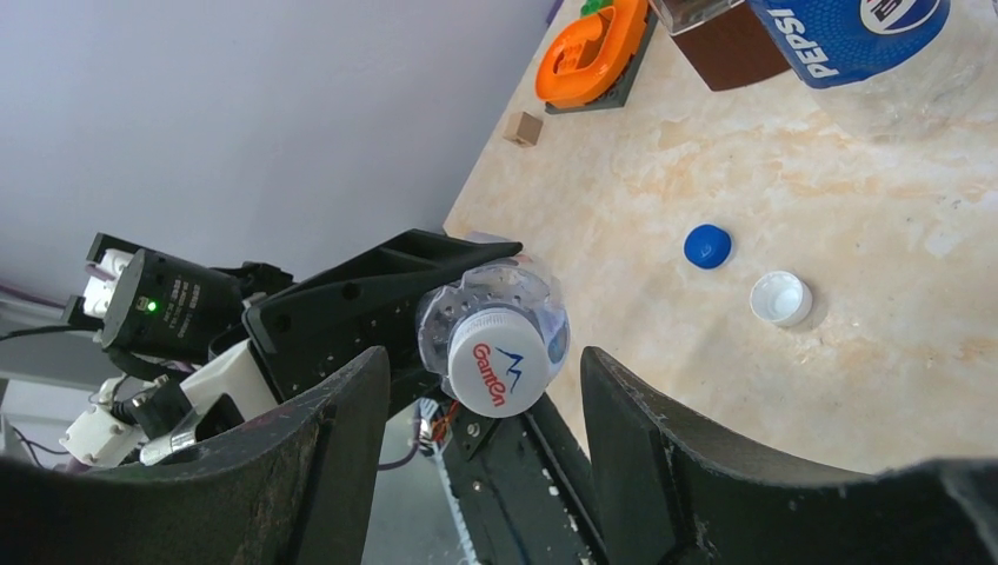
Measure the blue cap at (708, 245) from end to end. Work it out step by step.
Real span ≈ 3.0 cm
Endpoints: (698, 266), (717, 227)
Span in the image = √((717 - 698)² + (266 - 227)²) = 43 px
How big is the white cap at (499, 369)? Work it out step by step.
Real span ≈ 3.4 cm
Endpoints: (499, 308), (499, 417)
Span in the image = 417 - 308 = 109 px
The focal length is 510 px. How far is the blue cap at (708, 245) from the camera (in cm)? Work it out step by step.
Depth = focal length × real span / span in the image = 510 × 3.0 / 43 = 35.6 cm
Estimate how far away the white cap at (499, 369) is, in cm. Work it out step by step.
Depth = focal length × real span / span in the image = 510 × 3.4 / 109 = 15.9 cm
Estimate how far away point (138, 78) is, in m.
0.586
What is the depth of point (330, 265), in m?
0.784
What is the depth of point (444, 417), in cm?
58.1
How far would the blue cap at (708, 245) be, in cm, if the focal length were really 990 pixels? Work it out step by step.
Depth = focal length × real span / span in the image = 990 × 3.0 / 43 = 69.1 cm
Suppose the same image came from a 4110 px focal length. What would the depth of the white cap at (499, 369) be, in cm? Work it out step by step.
Depth = focal length × real span / span in the image = 4110 × 3.4 / 109 = 128.2 cm
